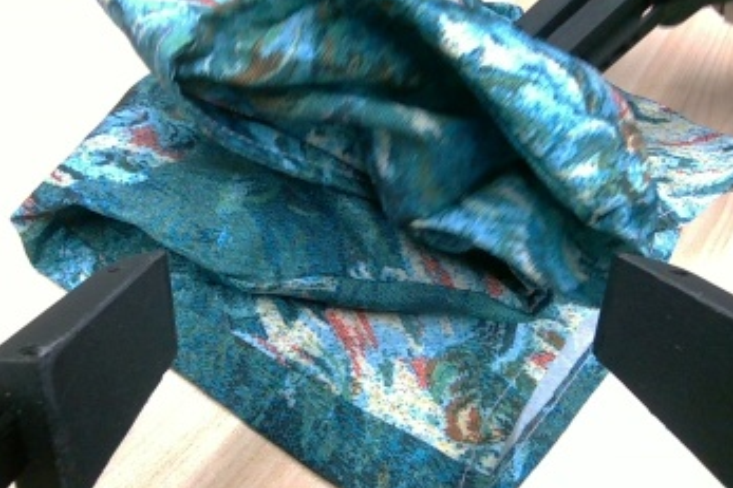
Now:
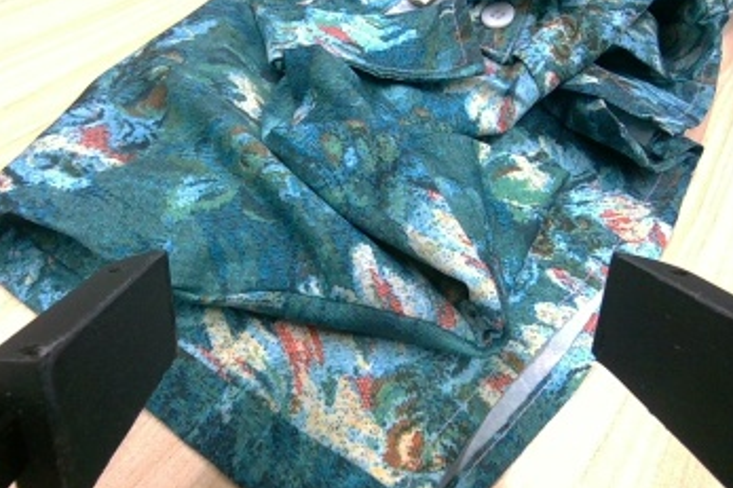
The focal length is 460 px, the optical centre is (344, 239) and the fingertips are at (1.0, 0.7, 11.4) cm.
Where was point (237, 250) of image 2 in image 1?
[288, 239]
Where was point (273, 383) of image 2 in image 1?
[332, 367]
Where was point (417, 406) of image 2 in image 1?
[469, 384]
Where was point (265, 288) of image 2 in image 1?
[318, 273]
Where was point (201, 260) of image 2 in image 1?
[256, 249]
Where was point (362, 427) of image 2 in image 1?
[421, 405]
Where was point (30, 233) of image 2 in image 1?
[78, 232]
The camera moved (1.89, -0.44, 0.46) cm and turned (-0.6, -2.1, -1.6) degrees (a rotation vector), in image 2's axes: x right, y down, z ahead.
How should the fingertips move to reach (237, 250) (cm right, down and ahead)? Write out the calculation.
Match in image 1: (288, 239)
Lens distortion: small
Corrected for the turn = (288, 239) rotated by (0.6, 2.1, 1.6) degrees = (305, 233)
Disparity in x = 305 - 237 = 68 px
Pixels from centre = 305 - 344 = -39 px
Depth = (focal length * move right - pixels from centre * move ahead) / disparity = (460 * 1.89 - (-39) * 0.46) / 68 = (869.4 - (-17.94)) / 68 = 887.34 / 68 = 13.0 cm
Right of the camera = (x - centre x) * depth / focal length = (237 - 344) * 13.0 / 460 = -3.0 cm
Down from the camera = (y - centre y) * depth / focal length = (250 - 239) * 13.0 / 460 = 0.3 cm
From the fingertips = (right, down, depth) - fingertips = (-3.0, 0.3, 13.0) - (1.0, 0.7, 11.4) = (-4.0, -0.4, 1.6) cm
Is that point where the fingertips would close? no
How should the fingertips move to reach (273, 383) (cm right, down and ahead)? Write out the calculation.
Match in image 1: (332, 367)
Lens distortion: small
Corrected for the turn = (332, 367) rotated by (0.6, 2.1, 1.6) degrees = (345, 362)
Disparity in x = 345 - 273 = 72 px
Pixels from centre = 345 - 344 = 1 px
Depth = (focal length * move right - pixels from centre * move ahead) / disparity = (460 * 1.89 - 1 * 0.46) / 72 = (869.4 - 0.46) / 72 = 868.94 / 72 = 12.1 cm
Right of the camera = (x - centre x) * depth / focal length = (273 - 344) * 12.1 / 460 = -1.9 cm
Down from the camera = (y - centre y) * depth / focal length = (383 - 239) * 12.1 / 460 = 3.8 cm
From the fingertips = (right, down, depth) - fingertips = (-1.9, 3.8, 12.1) - (1.0, 0.7, 11.4) = (-2.9, 3.1, 0.7) cm
Is that point where the fingertips would close? no
